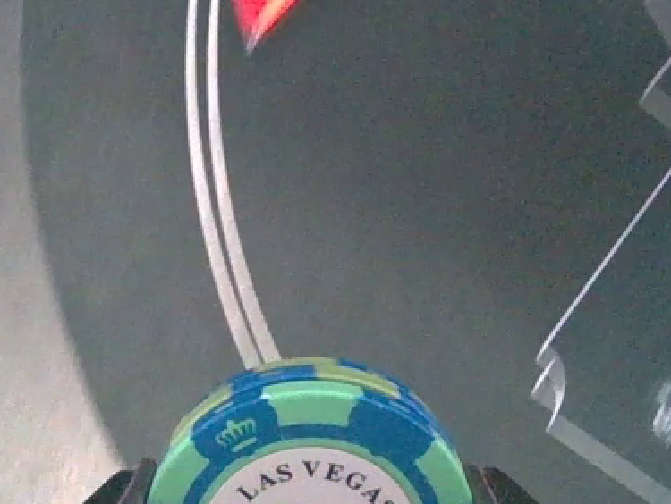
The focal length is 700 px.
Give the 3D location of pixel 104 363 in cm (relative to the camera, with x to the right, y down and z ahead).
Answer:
(-6.3, 3.0, 18.6)

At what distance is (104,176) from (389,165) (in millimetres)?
75

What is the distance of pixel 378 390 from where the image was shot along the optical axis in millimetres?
81

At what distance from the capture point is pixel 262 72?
182mm

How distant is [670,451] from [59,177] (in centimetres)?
18.1

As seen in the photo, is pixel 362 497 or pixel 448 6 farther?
pixel 448 6

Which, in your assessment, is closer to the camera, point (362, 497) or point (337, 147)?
point (362, 497)

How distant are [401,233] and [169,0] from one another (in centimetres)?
8.6

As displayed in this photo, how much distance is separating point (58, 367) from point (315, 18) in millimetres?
116

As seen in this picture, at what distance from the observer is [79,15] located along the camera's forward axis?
0.587 feet

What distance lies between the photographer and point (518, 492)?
0.271 feet

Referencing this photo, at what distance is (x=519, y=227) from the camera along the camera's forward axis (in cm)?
18.9

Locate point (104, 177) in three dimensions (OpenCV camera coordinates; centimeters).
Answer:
(-6.1, -2.0, 18.2)

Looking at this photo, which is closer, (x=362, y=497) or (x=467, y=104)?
(x=362, y=497)

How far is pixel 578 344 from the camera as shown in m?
0.192

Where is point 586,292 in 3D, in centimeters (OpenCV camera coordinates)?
(6.7, 1.1, 19.1)

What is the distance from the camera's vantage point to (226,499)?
0.263 feet

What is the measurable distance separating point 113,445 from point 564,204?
13.8 cm

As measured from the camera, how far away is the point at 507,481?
0.085m

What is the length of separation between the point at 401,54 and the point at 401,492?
13.0 cm

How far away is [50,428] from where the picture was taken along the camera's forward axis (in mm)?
189
